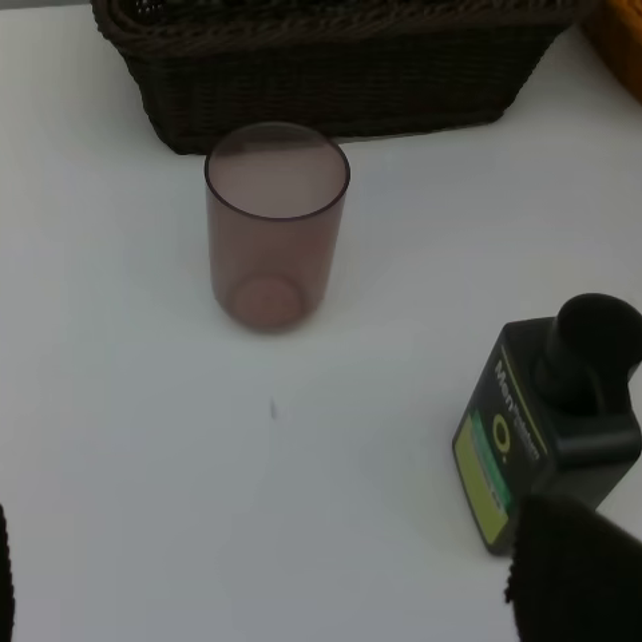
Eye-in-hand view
The horizontal and vertical correction to target the dark basket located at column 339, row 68 is 0.06 m right and 0.03 m up.
From the hand's current position, the cup is to the right.
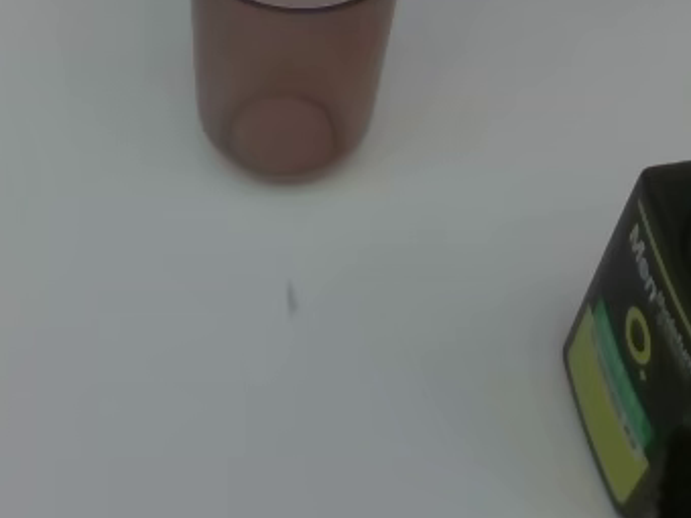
From the hand's current position, the translucent pinkish cup is to the right.
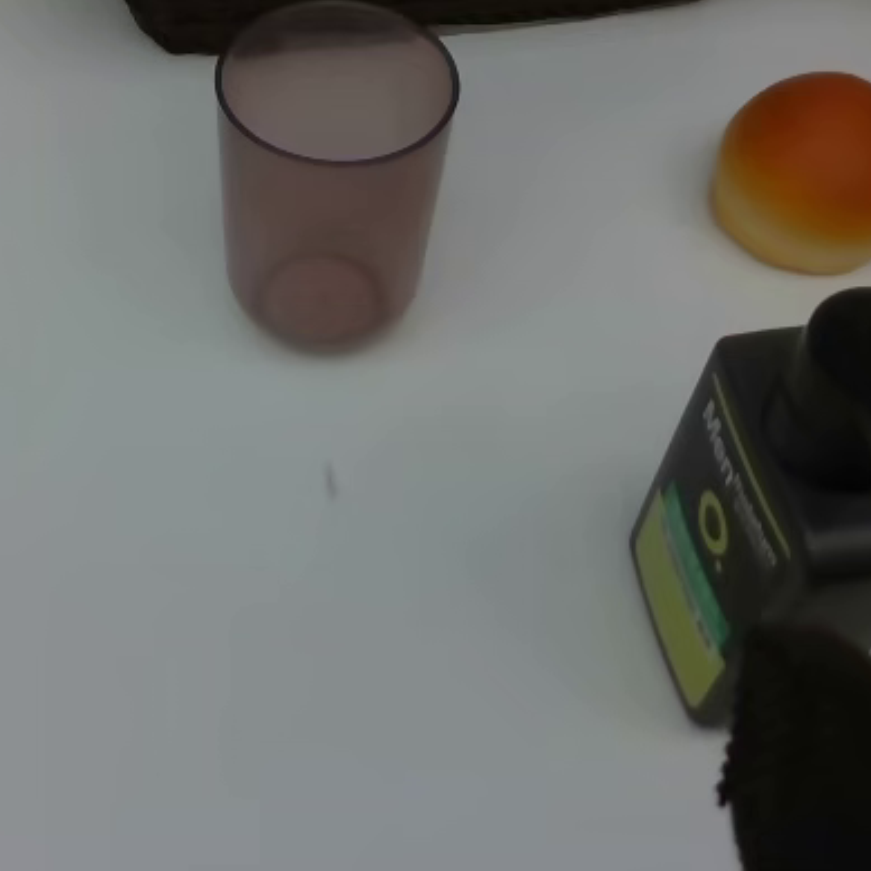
From the hand's current position, the translucent pinkish cup is to the right.
